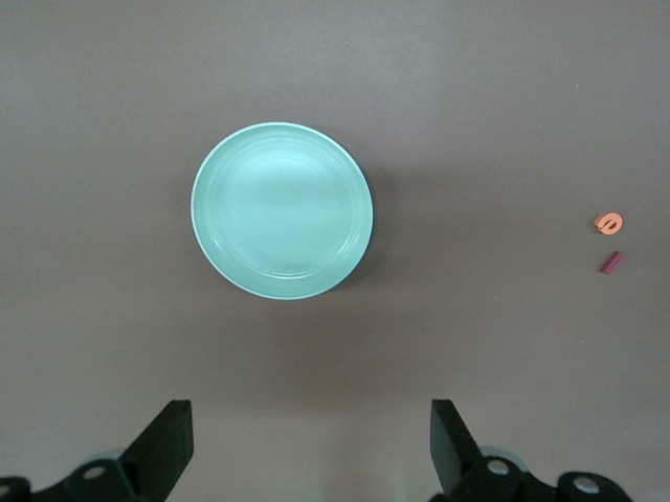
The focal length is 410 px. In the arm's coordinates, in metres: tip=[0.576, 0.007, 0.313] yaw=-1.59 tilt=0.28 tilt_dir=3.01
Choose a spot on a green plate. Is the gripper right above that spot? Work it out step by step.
Green plate: at (283, 203)
Going straight down, the gripper lands at: (337, 209)
Offset right in the image ≈ -0.060 m
Offset up in the image ≈ 0.008 m
Image right, in the arm's axes = (cos(yaw), sin(yaw)) = (cos(-1.59), sin(-1.59)) = (-0.019, -1.000)
Image up, in the arm's axes = (-sin(yaw), cos(yaw)) = (1.000, -0.019)
Move = offset right × image right + offset up × image up = -0.060 × (-0.019, -1.000) + 0.008 × (1.000, -0.019) = (0.009, 0.060) m
Target = tip + move = (0.576, 0.007) + (0.009, 0.060) = (0.585, 0.067) m
Distance to move = √(0.009² + 0.060²) = 0.061 m
Lined up (within 0.02 m)? 0.061 ≥ 0.02, so no
